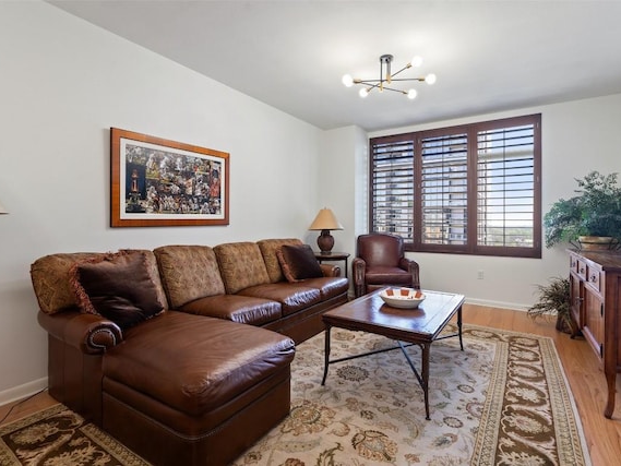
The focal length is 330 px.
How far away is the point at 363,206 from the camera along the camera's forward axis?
4.99 metres

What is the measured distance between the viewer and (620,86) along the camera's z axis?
3.28 metres

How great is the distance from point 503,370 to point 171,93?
357 centimetres

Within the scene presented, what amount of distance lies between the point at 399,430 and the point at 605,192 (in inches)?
129

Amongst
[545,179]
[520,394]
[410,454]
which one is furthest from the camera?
[545,179]

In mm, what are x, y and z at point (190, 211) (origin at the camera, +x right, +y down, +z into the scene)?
(-1144, -210, 3145)

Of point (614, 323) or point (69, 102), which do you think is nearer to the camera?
point (614, 323)

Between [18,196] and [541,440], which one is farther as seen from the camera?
[18,196]

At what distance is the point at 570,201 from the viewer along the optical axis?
10.9 feet

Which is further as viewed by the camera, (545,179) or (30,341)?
(545,179)

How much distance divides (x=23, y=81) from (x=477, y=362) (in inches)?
147

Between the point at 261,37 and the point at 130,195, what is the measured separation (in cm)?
163

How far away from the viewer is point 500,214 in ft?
13.5

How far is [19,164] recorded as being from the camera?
2.11 metres

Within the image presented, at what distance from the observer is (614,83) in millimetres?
3208

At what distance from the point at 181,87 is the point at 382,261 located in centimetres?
314

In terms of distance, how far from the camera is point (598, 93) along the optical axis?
345cm

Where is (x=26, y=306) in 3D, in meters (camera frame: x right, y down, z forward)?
(-1.85, 0.48, 2.18)

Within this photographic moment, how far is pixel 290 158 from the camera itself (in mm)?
4459

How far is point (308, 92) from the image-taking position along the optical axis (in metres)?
3.58

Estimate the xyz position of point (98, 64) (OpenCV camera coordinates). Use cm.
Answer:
(-158, -126, 248)

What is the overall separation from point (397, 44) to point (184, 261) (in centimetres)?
246

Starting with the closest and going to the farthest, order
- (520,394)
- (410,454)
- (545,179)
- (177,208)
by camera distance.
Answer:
1. (410,454)
2. (520,394)
3. (177,208)
4. (545,179)
